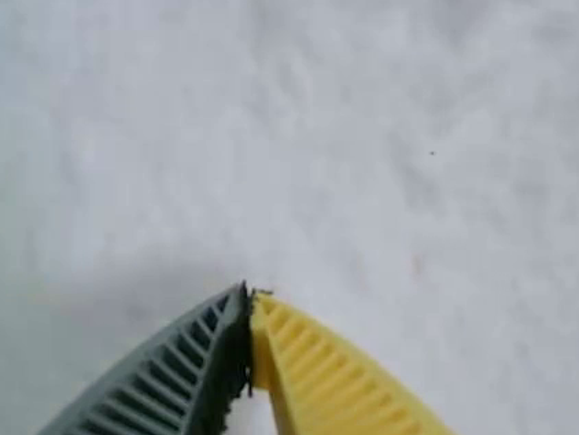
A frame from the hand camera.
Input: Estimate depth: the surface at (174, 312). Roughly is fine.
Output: 140 millimeters
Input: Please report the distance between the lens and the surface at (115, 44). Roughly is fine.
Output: 148 millimeters
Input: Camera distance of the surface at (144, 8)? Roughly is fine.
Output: 148 millimeters
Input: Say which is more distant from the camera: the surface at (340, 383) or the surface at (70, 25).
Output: the surface at (70, 25)
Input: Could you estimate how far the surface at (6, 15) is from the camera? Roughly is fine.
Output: 150 millimeters
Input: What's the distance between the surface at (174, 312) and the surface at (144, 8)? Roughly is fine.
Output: 72 millimeters
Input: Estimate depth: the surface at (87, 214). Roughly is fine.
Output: 144 millimeters
